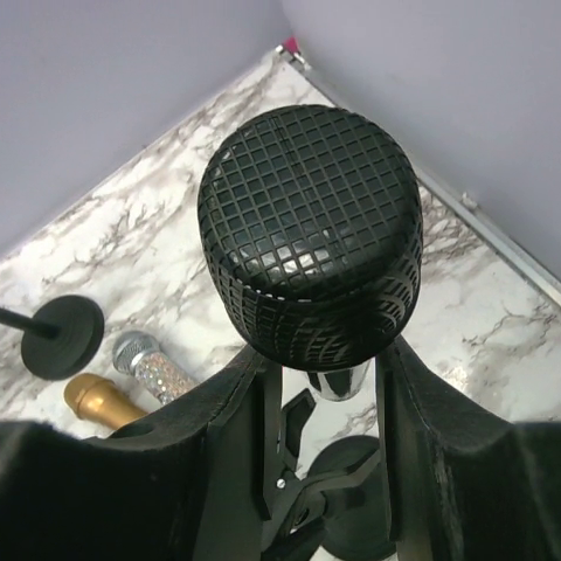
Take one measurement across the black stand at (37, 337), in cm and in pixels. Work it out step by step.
Real size ≈ 8.5 cm
Opposite edges: (37, 376), (38, 310)
Apparent size = √((38 − 37)² + (376 − 310)²) = 66 px
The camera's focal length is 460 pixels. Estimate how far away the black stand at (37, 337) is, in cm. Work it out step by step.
Distance = focal length × real size ÷ apparent size = 460 × 8.5 ÷ 66 = 59.2 cm
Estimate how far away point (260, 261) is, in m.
0.083
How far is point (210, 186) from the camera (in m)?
0.088
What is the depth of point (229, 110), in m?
0.664
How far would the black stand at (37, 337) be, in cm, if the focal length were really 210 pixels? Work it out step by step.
Distance = focal length × real size ÷ apparent size = 210 × 8.5 ÷ 66 = 27.0 cm
